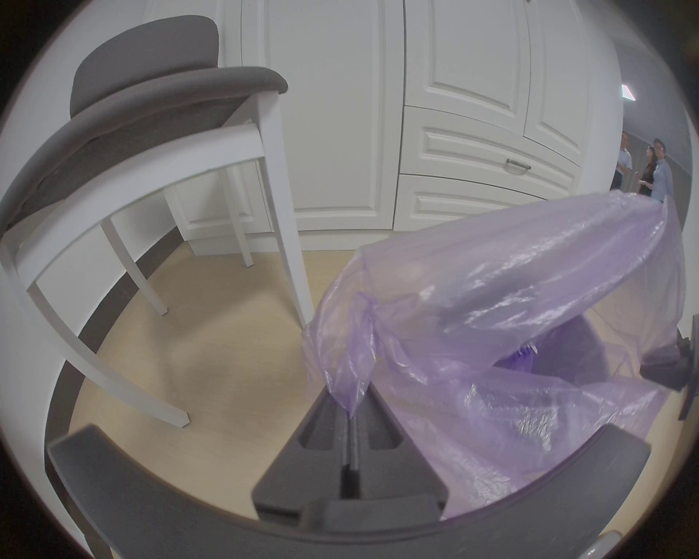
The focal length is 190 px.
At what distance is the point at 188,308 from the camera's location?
0.46 meters

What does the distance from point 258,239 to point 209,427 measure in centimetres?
56.7

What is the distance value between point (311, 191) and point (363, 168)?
0.529 feet

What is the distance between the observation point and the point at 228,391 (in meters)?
0.30

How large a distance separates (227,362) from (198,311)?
215 mm

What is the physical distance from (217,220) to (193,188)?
0.14 m

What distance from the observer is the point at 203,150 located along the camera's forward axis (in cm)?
12.5

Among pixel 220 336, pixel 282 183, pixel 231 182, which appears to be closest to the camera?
pixel 282 183

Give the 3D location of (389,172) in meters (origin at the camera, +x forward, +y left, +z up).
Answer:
(0.473, -0.116, 0.300)

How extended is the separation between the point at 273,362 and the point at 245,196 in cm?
48.2

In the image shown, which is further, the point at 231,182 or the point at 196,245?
the point at 196,245

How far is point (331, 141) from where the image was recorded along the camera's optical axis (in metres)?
0.42

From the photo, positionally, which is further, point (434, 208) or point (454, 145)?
point (434, 208)

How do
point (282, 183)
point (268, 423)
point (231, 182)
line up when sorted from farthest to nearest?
point (231, 182)
point (268, 423)
point (282, 183)

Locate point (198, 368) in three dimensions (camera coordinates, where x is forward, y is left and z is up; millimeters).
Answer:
(328, 334, -196)

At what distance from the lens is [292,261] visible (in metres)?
0.27

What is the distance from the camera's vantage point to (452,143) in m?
0.40

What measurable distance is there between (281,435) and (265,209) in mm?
583

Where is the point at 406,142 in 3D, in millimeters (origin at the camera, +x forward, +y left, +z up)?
(415, -155, 362)

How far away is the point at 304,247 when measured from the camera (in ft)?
2.14

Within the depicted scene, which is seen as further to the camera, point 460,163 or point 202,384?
point 460,163

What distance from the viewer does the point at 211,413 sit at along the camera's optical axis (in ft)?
0.86

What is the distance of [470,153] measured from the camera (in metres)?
0.41
